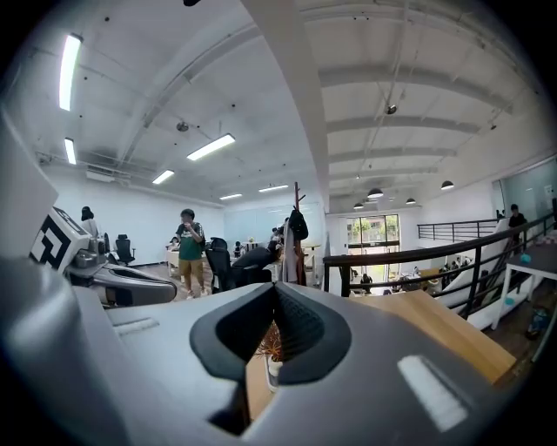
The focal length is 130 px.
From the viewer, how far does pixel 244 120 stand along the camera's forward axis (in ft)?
8.216

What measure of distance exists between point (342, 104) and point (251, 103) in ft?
6.143

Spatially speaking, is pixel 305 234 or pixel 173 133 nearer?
pixel 305 234

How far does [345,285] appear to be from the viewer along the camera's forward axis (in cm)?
89.8

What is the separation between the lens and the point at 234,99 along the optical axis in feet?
6.286

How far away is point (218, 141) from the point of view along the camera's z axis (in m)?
2.002

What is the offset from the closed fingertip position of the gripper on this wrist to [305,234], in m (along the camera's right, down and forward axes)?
(0.276, 0.099, 1.100)

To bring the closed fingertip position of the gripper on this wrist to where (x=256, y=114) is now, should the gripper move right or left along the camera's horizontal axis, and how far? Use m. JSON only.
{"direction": "left", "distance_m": 0.416}

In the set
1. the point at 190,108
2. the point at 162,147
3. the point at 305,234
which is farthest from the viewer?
the point at 162,147

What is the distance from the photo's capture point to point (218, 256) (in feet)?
4.991

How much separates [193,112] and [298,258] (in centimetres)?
327.8

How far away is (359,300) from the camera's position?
685 millimetres

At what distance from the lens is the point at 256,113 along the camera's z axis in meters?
2.337

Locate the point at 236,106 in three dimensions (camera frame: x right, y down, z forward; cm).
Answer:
(-79.0, -221.6, 209.3)

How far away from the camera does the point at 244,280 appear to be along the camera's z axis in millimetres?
1626

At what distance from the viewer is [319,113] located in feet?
2.969

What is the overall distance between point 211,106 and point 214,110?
0.115 meters

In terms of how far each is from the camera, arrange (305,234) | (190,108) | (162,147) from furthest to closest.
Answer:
(162,147), (190,108), (305,234)

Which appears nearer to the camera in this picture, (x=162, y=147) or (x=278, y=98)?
(x=278, y=98)

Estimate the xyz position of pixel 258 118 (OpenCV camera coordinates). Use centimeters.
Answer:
(-37.8, -220.1, 247.1)

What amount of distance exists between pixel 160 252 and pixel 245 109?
224.20 inches

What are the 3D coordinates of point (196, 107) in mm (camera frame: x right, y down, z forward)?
(-1577, -2189, 1899)

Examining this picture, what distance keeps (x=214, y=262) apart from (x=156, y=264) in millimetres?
4718

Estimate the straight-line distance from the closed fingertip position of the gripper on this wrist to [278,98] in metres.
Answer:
3.004

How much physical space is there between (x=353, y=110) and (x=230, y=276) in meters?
3.914
